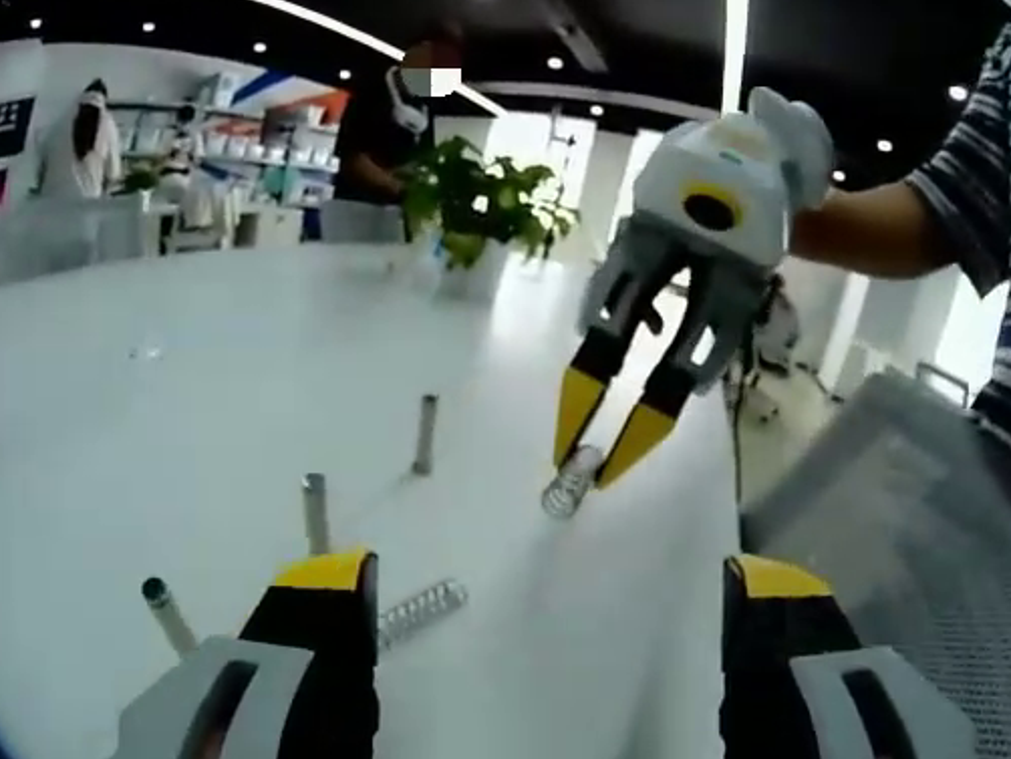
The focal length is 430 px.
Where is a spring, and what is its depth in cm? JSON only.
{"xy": [562, 496], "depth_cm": 19.4}
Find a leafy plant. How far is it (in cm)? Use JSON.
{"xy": [478, 202], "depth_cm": 76.6}
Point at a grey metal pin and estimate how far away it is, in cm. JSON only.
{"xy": [313, 484], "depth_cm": 16.1}
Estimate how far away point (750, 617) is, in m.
0.076
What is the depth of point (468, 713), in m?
0.128
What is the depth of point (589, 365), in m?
0.201
